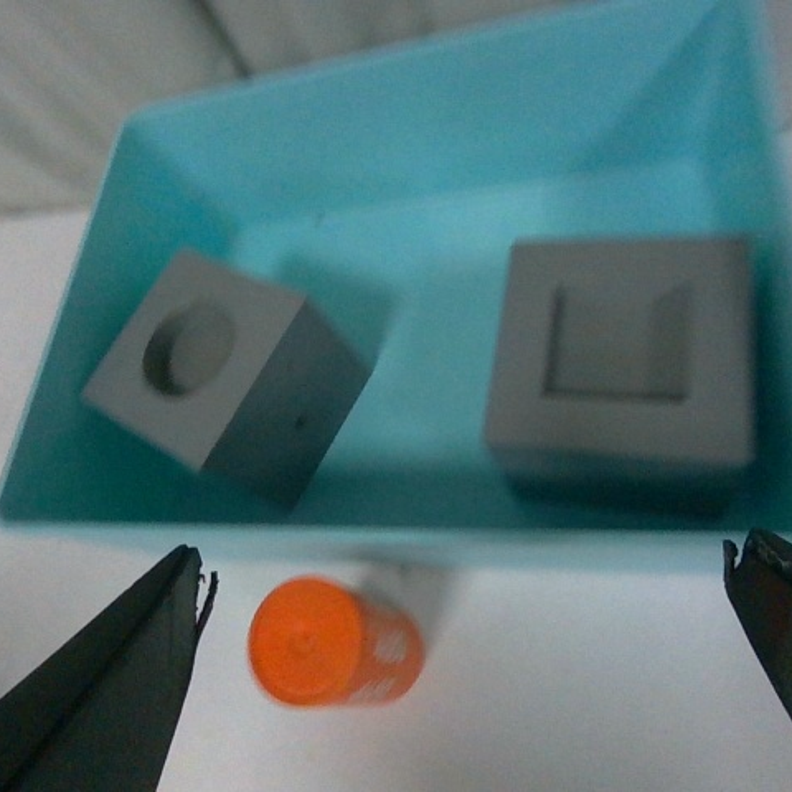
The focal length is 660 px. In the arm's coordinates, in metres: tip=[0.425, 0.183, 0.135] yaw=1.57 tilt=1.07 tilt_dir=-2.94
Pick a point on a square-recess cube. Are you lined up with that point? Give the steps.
Square-recess cube: pixel (622, 386)
Where the gripper would land if lowered vertically: (571, 689)
Error right in the picture ≈ 0.037 m
Error up in the picture ≈ 0.096 m
Picture right, in the arm's axes = (cos(yaw), sin(yaw)) = (cos(1.57), sin(1.57)) = (0.001, 1.000)
Picture up, in the arm's axes = (-sin(yaw), cos(yaw)) = (-1.000, 0.001)
Move = error right * picture right + error up * picture up = 0.037 * (0.001, 1.000) + 0.096 * (-1.000, 0.001) = (-0.096, 0.037) m
Target = tip + move = (0.425, 0.183) + (-0.096, 0.037) = (0.329, 0.220) m
Length of the move = sqrt((-0.096)^2 + 0.037^2) = 0.103 m
Lined up (within 0.02 m)? 0.103 >= 0.02, so no
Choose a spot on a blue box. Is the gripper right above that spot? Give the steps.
Blue box: pixel (377, 180)
Where the gripper would land if lowered vertically: (571, 689)
Error right in the picture ≈ -0.076 m
Error up in the picture ≈ 0.276 m
Picture right, in the arm's axes = (cos(yaw), sin(yaw)) = (cos(1.57), sin(1.57)) = (0.001, 1.000)
Picture up, in the arm's axes = (-sin(yaw), cos(yaw)) = (-1.000, 0.001)
Move = error right * picture right + error up * picture up = -0.076 * (0.001, 1.000) + 0.276 * (-1.000, 0.001) = (-0.276, -0.076) m
Target = tip + move = (0.425, 0.183) + (-0.276, -0.076) = (0.149, 0.107) m
Length of the move = sqrt((-0.276)^2 + (-0.076)^2) = 0.286 m
Lined up (within 0.02 m)? 0.286 >= 0.02, so no
